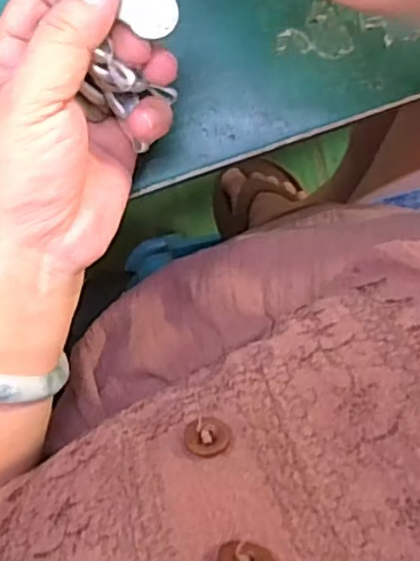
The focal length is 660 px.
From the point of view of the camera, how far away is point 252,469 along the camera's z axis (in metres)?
0.179

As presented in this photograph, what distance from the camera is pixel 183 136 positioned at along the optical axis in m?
0.296

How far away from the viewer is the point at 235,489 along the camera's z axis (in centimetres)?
17.4

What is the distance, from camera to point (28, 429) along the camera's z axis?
0.867 feet

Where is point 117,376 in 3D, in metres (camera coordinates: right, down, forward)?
(-0.041, 0.040, 0.287)

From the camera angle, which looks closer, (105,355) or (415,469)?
(415,469)

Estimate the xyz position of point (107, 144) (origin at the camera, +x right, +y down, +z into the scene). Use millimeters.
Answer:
(-42, -56, 264)

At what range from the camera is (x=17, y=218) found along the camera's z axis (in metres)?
0.222

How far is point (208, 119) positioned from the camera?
294 mm

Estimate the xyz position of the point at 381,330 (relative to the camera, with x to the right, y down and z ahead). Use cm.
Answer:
(4.8, 1.3, 19.9)

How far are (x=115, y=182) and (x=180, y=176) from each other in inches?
1.88

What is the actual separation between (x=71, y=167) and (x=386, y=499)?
0.450 ft

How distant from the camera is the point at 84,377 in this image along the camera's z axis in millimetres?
298

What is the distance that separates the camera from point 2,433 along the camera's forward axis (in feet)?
0.836

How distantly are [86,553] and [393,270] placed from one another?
0.126 m

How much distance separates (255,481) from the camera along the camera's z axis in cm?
17.6

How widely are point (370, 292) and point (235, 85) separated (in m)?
0.123

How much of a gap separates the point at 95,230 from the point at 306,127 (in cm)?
10.9

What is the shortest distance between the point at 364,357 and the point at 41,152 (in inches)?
4.67
